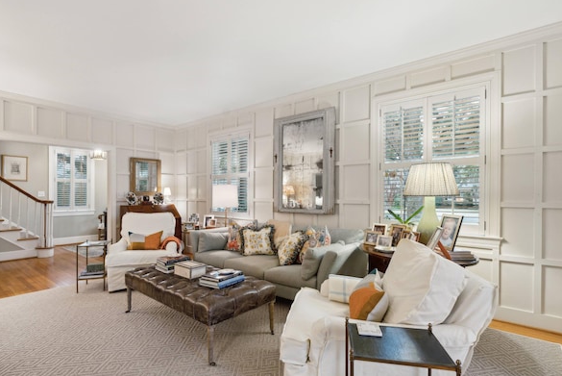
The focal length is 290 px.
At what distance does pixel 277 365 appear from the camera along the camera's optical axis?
6.82ft

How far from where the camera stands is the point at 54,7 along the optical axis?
234cm

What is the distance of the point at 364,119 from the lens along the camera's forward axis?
3.76 meters

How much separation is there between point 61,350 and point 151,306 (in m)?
0.98

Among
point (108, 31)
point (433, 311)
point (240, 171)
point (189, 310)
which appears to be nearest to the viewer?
point (433, 311)

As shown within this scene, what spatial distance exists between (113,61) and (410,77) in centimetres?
340

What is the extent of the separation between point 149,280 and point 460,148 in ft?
11.1

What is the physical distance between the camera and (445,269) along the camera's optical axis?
4.91 ft

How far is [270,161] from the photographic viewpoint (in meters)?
4.68

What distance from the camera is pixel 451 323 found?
1.48 metres

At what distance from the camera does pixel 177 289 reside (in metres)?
2.44

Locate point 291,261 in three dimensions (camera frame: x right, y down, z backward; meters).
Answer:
(0.12, 0.83, -3.32)

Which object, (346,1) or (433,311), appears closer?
(433,311)

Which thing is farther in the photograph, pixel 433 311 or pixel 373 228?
pixel 373 228

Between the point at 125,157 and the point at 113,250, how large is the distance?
246 cm

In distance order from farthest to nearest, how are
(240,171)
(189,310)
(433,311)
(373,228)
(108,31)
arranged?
(240,171) > (373,228) > (108,31) > (189,310) > (433,311)

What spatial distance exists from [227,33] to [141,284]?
8.24ft

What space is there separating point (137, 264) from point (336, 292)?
2683mm

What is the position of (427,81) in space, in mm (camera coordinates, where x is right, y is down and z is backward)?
(1633, -1193, -3370)

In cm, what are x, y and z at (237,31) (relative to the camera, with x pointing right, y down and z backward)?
(-40, -145, -273)

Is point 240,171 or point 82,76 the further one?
point 240,171

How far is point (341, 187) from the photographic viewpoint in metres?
3.92

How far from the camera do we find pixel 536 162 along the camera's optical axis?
2.79 m
